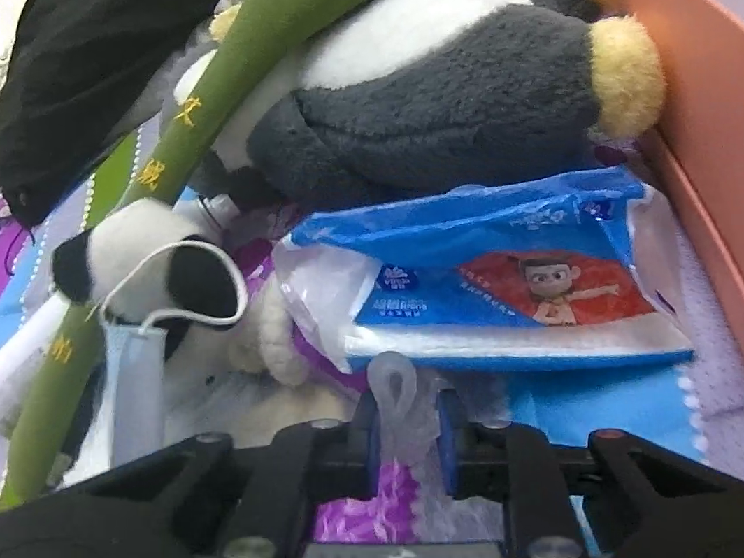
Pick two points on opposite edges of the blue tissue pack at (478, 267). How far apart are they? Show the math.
Actual size ≈ 6.3 cm
Edge pixels: (469, 186), (490, 370)
Size in pixels = √((490 - 469)² + (370 - 186)²) = 185 px
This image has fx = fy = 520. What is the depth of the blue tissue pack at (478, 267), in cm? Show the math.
Depth = focal length × actual size / size in pixels = 520 × 6.3 / 185 = 17.7 cm
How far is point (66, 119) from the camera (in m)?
0.432
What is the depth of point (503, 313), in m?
0.176
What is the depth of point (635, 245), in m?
0.171
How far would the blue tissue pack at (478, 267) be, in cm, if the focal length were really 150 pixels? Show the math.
Depth = focal length × actual size / size in pixels = 150 × 6.3 / 185 = 5.1 cm
